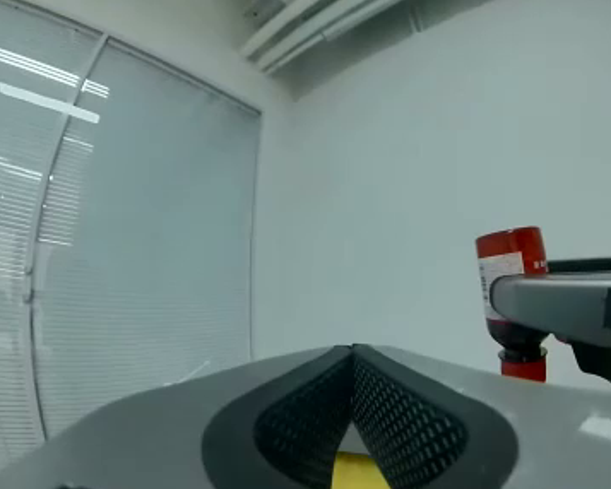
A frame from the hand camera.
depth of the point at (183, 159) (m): 1.408
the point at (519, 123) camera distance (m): 0.822
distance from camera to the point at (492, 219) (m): 0.905
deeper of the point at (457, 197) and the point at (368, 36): point at (368, 36)
